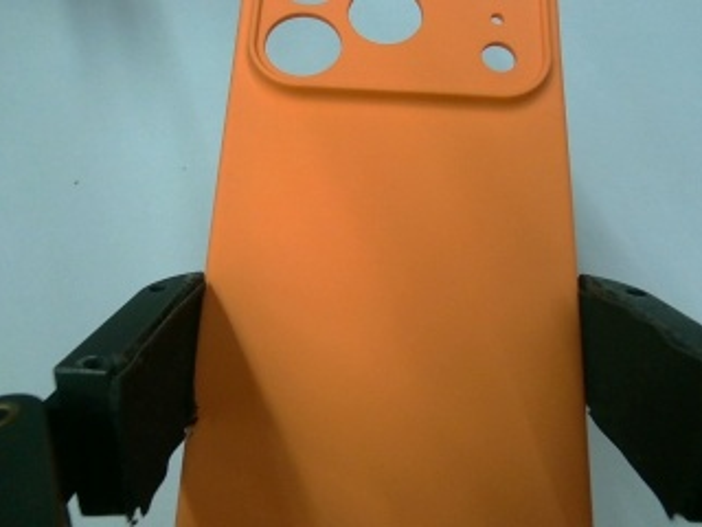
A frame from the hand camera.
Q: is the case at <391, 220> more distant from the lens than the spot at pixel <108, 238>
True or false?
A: false
